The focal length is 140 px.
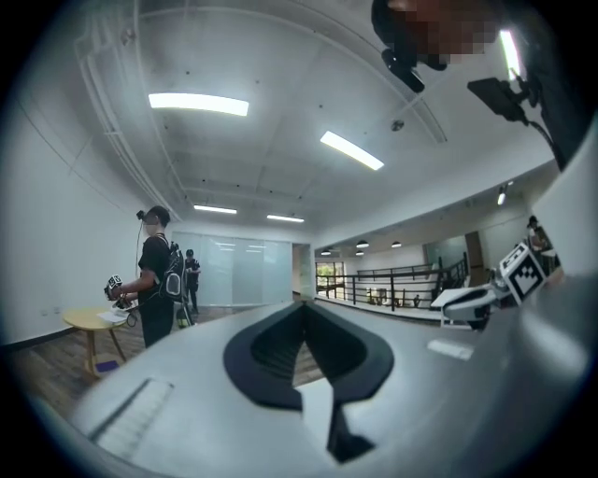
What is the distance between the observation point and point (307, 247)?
5.803 m

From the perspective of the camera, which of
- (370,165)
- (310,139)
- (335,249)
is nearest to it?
(370,165)

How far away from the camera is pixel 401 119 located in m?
1.155

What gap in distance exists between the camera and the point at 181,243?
364.5cm

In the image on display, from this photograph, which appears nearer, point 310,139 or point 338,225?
point 310,139

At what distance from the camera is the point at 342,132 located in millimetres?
2213

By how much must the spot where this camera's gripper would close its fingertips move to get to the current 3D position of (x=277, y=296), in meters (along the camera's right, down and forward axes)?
(-0.820, 2.020, 4.456)

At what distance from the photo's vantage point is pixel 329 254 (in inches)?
218.77

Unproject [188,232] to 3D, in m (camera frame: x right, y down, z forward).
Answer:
(-3.576, -0.093, 3.804)

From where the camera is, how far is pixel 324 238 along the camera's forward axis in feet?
17.144

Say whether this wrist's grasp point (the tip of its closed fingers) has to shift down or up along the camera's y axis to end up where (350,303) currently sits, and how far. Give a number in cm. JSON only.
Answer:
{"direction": "down", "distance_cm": 195.2}

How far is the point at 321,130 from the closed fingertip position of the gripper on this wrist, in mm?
2904

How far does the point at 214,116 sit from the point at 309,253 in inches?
202.07

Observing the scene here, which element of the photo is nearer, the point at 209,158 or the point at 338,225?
the point at 209,158

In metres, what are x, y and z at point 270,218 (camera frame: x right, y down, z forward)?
(-1.132, -0.635, 5.177)

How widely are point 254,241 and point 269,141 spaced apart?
3.218m

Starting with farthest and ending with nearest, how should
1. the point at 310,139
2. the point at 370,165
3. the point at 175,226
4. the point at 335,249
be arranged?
the point at 335,249 > the point at 175,226 > the point at 310,139 > the point at 370,165

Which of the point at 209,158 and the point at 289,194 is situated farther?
the point at 289,194

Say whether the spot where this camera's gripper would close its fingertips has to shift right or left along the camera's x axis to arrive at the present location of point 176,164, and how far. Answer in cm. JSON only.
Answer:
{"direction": "left", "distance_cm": 302.4}

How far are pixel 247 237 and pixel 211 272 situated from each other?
1602 millimetres

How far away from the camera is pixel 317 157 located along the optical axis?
2.911 m

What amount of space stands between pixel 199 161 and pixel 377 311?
5472mm

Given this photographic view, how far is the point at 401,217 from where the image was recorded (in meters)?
2.681

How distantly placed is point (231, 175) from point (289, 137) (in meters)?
1.840

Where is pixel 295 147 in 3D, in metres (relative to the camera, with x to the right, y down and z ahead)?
(-0.105, -1.826, 2.619)

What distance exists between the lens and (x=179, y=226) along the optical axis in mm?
3713

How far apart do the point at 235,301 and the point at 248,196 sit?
3.271 metres
